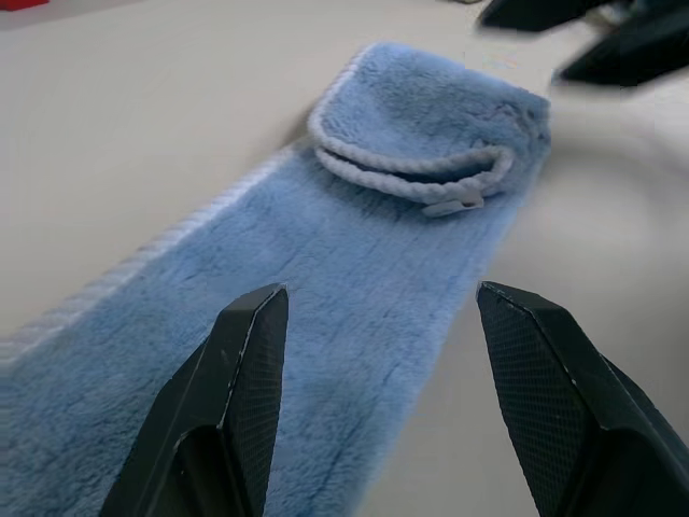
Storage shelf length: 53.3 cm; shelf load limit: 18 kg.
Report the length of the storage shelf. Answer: The storage shelf is 53.3 cm long.
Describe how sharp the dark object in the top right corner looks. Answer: Blurry
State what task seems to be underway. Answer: Folding or rolling up a cloth
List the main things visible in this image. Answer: Blue cloth, black gripper fingers, pale surface, red object
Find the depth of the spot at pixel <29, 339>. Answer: About 0.132 meters.
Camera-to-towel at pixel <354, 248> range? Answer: About 0.173 meters.
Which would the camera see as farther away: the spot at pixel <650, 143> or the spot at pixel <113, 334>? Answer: The spot at pixel <650, 143>.
